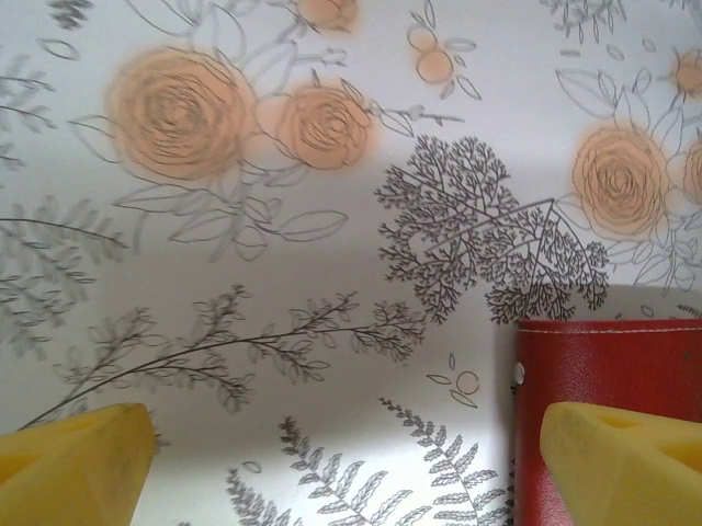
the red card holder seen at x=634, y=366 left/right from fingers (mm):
right 79
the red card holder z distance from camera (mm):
122
